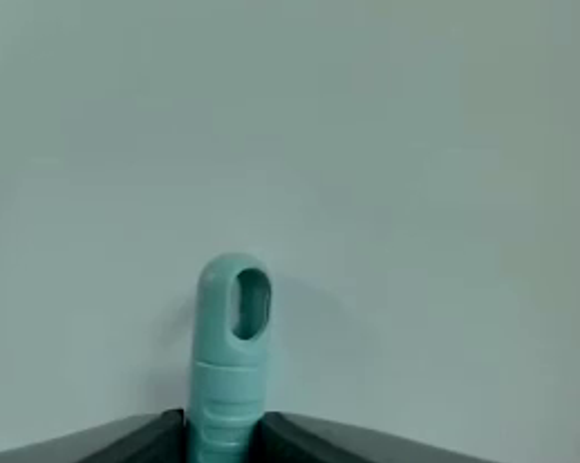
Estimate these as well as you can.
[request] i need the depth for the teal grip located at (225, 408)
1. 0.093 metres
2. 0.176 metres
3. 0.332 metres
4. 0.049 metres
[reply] 1.
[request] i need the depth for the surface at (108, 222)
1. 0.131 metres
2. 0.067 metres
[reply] 1.
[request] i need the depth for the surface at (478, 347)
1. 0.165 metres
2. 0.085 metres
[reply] 2.
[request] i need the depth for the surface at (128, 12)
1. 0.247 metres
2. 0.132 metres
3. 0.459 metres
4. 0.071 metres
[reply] 2.
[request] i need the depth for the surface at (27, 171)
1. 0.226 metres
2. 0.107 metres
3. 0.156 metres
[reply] 3.
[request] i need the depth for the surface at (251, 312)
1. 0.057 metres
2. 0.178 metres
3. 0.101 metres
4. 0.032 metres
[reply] 3.
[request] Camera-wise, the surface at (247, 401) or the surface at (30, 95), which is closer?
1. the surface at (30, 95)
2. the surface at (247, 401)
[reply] 2.
